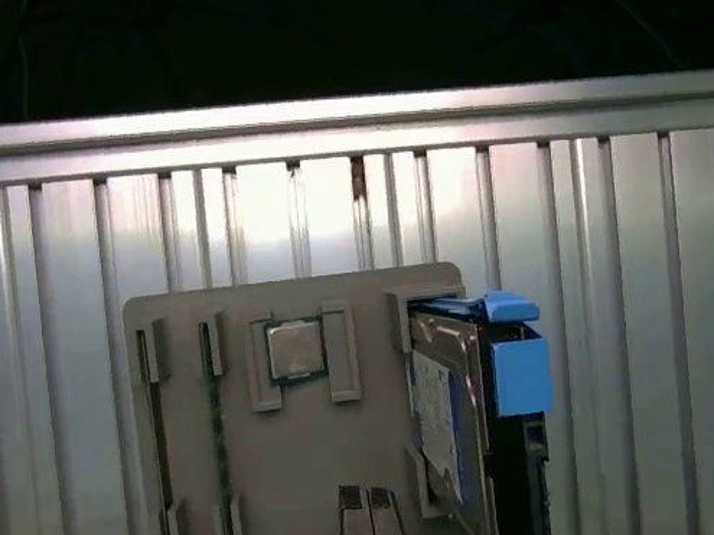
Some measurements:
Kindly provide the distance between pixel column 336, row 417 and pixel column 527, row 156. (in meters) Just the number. 0.204
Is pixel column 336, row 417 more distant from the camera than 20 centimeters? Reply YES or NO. YES
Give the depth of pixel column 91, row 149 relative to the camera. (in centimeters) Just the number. 34.7
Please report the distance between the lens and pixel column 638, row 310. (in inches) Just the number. 14.7
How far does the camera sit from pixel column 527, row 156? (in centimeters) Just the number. 37.0
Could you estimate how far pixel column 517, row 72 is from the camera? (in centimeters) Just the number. 116.7
